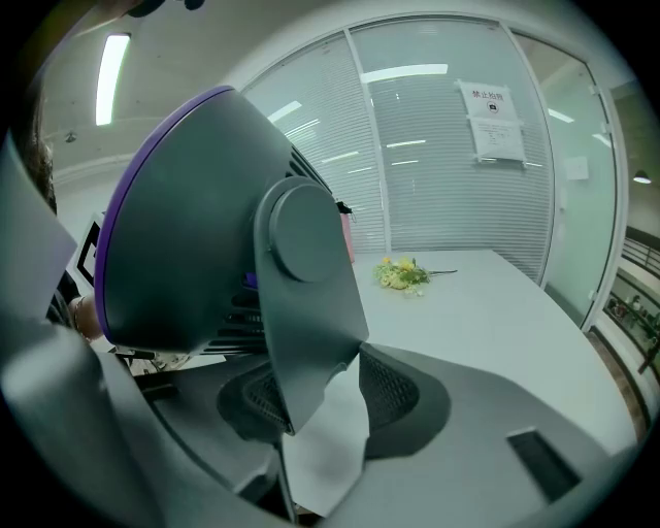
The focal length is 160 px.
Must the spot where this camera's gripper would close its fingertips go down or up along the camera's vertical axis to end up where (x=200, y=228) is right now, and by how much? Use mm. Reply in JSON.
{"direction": "up", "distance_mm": 68}

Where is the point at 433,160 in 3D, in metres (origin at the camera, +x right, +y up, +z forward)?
(0.534, 0.575, 0.647)

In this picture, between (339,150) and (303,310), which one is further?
(339,150)

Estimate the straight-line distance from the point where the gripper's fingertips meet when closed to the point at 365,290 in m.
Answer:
0.454

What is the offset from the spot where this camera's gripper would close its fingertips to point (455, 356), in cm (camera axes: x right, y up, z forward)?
(24.3, -11.8, 12.5)

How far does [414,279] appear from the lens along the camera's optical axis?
0.479m

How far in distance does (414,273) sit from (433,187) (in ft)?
1.910

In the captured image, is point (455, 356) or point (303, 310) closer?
point (303, 310)

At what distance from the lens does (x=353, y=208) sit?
36.46 inches

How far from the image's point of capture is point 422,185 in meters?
0.723

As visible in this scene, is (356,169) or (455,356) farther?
(356,169)

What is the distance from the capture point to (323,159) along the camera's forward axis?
0.874 metres

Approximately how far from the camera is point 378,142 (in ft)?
2.335

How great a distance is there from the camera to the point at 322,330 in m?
0.087

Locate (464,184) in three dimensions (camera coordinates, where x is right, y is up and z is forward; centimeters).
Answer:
(69.7, 44.8, 62.2)

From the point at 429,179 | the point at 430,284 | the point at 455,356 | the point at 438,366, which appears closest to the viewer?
the point at 438,366

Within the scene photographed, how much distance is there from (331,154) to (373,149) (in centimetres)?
26.3

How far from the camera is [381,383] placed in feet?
0.256

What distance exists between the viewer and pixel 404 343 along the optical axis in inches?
11.66

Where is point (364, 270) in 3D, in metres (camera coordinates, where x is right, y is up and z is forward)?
(0.146, -0.012, 0.719)

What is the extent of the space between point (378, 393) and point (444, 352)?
27.1 cm

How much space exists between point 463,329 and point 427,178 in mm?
778

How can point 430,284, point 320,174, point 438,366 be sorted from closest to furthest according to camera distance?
point 438,366
point 430,284
point 320,174

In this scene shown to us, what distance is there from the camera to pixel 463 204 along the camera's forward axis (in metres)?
0.664

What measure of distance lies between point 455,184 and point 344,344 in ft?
3.214

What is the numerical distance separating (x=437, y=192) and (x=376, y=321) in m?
0.779

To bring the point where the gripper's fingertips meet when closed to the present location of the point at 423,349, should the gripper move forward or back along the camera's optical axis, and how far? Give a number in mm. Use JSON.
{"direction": "forward", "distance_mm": 165}
